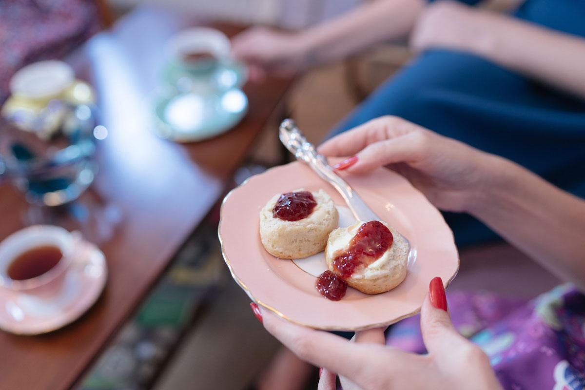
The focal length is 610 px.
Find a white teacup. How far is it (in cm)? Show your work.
Location: (199, 47)
Edges: (166, 48), (230, 48)
Apparent size = 230 − 166 = 64 px
Actual size ≈ 8.9 cm
Depth = focal length × actual size ÷ apparent size = 610 × 8.9 ÷ 64 = 84.8 cm
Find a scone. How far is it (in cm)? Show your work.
Location: (368, 256)
Edges: (327, 244), (406, 267)
Apparent size = √((406 − 327)² + (267 − 244)²) = 82 px
Actual size ≈ 6.2 cm
Depth = focal length × actual size ÷ apparent size = 610 × 6.2 ÷ 82 = 46.1 cm
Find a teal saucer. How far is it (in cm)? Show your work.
Location: (199, 115)
Edges: (158, 122), (247, 106)
Apparent size = √((247 − 158)² + (122 − 106)²) = 90 px
Actual size ≈ 11.9 cm
Depth = focal length × actual size ÷ apparent size = 610 × 11.9 ÷ 90 = 80.7 cm
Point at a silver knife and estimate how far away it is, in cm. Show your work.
Location: (324, 170)
Edges: (281, 123), (409, 245)
Apparent size = √((409 − 281)² + (245 − 123)²) = 177 px
Actual size ≈ 15.3 cm
Depth = focal length × actual size ÷ apparent size = 610 × 15.3 ÷ 177 = 52.7 cm
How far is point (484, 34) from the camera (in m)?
0.747
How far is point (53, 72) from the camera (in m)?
0.819
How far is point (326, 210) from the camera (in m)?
0.490
